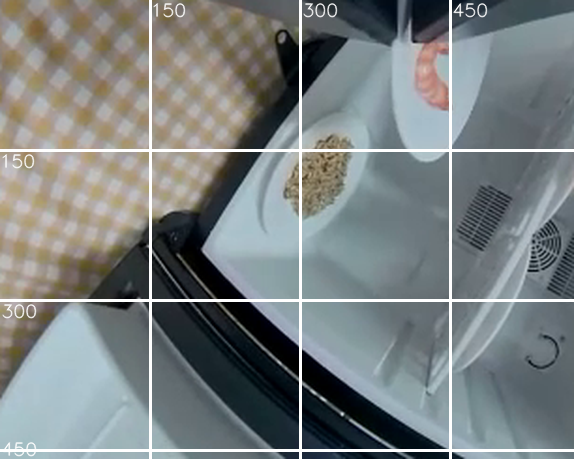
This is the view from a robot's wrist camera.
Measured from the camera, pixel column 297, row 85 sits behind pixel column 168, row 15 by 0.071 metres.
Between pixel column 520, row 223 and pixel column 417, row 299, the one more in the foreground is pixel column 520, row 223.
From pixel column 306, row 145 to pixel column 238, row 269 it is 0.121 metres.
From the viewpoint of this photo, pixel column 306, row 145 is 0.253 metres away.
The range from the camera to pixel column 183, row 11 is 0.176 metres.
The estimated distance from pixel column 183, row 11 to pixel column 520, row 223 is 0.301 metres.
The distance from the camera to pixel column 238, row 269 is 0.252 metres.
